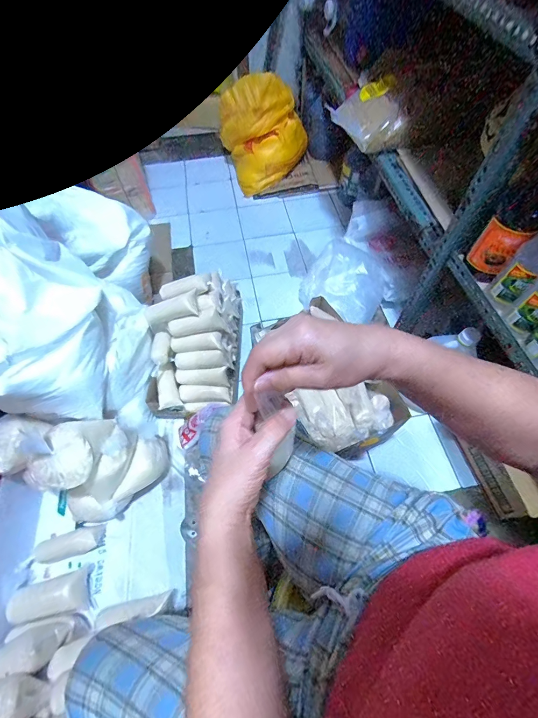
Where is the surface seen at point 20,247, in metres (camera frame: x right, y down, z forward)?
(-0.445, -0.200, 0.595)

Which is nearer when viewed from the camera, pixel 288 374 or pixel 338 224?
pixel 288 374

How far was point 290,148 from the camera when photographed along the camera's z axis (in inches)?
53.00

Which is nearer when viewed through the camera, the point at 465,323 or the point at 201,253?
the point at 465,323

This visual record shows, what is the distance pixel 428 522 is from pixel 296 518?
159 mm

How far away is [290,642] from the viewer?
0.377m

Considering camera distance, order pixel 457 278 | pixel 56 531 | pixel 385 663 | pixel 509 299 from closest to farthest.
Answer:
pixel 385 663
pixel 509 299
pixel 457 278
pixel 56 531

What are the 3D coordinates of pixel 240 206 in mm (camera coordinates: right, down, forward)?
(-116, -625, 1360)

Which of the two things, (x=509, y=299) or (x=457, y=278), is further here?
(x=457, y=278)

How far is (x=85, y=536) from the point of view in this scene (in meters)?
0.743

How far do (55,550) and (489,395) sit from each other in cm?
87.8

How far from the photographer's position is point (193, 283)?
788mm

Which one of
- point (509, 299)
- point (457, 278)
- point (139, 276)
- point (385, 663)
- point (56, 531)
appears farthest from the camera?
point (139, 276)

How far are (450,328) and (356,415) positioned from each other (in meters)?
0.288

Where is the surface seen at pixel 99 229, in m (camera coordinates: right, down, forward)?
(-0.436, -0.332, 0.852)

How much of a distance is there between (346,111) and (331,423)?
0.836 metres

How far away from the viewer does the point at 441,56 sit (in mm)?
642

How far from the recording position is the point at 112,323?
0.754 meters

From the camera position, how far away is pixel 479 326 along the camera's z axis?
64.8 centimetres

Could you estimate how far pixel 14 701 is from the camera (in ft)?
1.643

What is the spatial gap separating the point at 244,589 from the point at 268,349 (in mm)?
196

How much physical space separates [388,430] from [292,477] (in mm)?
350

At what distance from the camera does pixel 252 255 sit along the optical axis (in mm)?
1211
